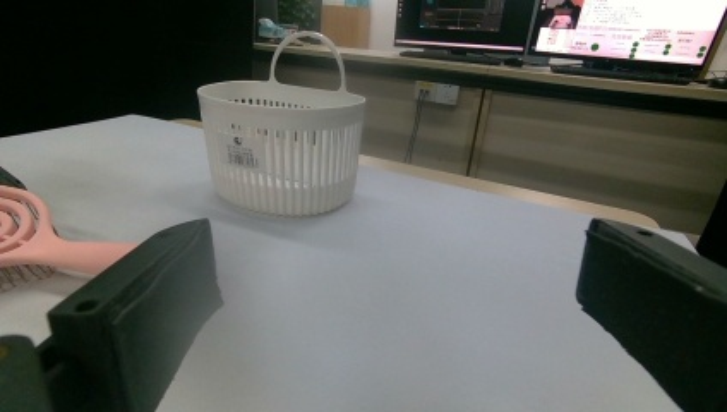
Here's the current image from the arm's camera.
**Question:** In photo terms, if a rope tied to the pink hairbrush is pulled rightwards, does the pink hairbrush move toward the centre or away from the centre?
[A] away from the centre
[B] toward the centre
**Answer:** B

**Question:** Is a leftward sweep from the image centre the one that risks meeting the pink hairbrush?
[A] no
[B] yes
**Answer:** B

